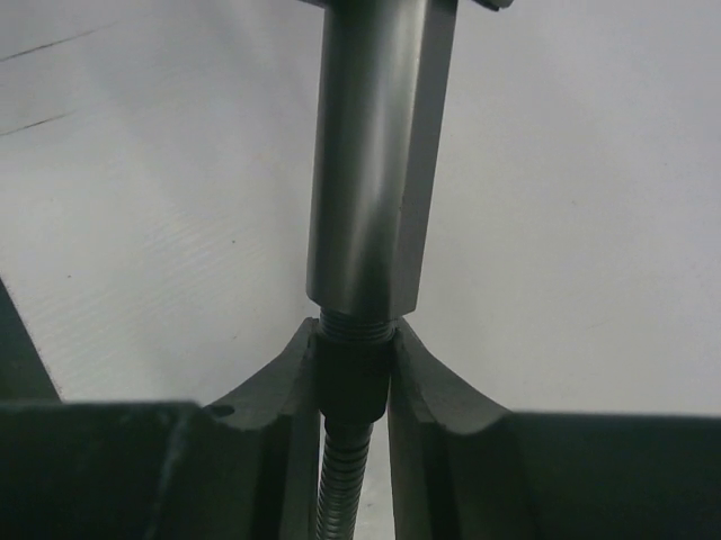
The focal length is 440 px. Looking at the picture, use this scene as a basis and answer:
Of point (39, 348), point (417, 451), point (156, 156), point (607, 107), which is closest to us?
point (417, 451)

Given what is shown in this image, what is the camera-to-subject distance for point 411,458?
0.08 m

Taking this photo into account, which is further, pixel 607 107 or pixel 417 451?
pixel 607 107

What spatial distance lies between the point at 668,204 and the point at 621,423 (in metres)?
0.33

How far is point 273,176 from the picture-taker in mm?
245

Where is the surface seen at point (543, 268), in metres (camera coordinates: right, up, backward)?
(0.111, 0.005, -0.268)

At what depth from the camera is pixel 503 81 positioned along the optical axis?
0.953 ft

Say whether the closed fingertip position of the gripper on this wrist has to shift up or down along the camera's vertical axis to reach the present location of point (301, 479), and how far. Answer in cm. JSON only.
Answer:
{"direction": "down", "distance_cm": 2.4}

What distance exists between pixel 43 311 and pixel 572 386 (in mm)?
285

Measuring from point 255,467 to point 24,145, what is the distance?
0.25 m

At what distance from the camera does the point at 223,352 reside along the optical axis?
0.22 m

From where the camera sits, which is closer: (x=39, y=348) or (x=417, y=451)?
(x=417, y=451)

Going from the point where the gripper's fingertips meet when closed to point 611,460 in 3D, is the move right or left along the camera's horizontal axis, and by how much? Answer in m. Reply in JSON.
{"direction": "right", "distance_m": 0.020}

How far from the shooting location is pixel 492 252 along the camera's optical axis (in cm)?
26.3

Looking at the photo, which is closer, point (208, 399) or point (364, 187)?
point (364, 187)

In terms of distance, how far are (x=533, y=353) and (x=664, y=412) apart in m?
0.09

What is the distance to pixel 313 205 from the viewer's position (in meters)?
0.11

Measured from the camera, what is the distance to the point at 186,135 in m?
0.24

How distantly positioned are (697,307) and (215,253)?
30.4 cm

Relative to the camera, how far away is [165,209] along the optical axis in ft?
0.75

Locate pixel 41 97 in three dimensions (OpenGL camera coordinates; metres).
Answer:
(-0.168, 0.094, -0.229)

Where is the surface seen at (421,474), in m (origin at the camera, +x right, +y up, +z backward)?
(0.009, -0.030, -0.065)

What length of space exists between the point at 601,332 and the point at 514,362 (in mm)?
63

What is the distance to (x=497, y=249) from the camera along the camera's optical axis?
0.26m

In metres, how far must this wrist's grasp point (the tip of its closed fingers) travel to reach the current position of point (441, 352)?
0.11

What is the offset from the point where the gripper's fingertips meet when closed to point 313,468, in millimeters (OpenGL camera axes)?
(-11, -31, 39)

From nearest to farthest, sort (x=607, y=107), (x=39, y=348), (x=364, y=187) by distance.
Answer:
1. (x=364, y=187)
2. (x=39, y=348)
3. (x=607, y=107)
